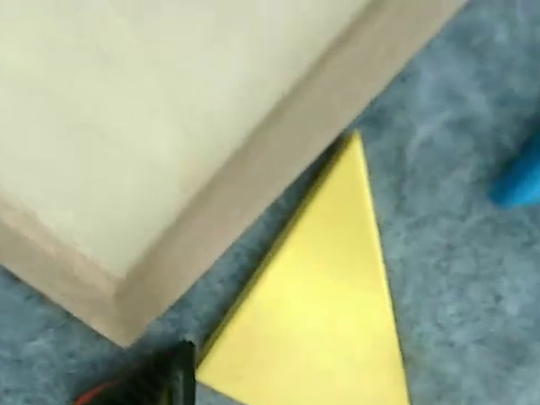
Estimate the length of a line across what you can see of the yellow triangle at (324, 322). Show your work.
Actual span ≈ 4.4 cm
Opposite edges: (209, 344), (392, 310)
Span in the image = sqrt((392 - 209)^2 + (344 - 310)^2) = 186 px
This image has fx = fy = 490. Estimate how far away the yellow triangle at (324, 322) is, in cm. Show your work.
Depth = focal length * actual span / span in the image = 490 * 4.4 / 186 = 11.6 cm
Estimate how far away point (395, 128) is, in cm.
9.6
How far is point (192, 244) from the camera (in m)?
0.107
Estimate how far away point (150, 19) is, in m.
0.088
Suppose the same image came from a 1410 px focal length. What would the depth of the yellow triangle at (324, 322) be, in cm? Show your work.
Depth = focal length * actual span / span in the image = 1410 * 4.4 / 186 = 33.4 cm
